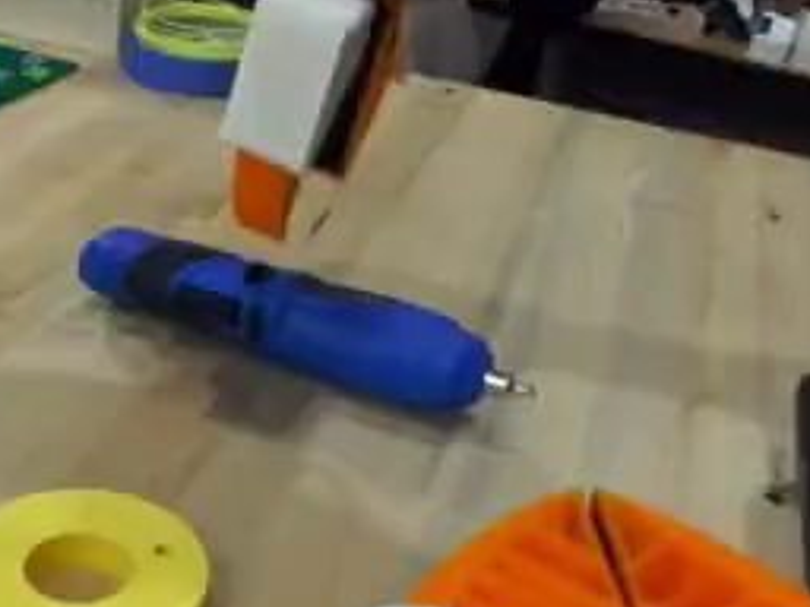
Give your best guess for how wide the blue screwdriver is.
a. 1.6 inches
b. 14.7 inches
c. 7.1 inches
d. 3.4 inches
a.

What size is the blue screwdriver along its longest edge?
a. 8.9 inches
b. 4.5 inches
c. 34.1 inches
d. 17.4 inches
a.

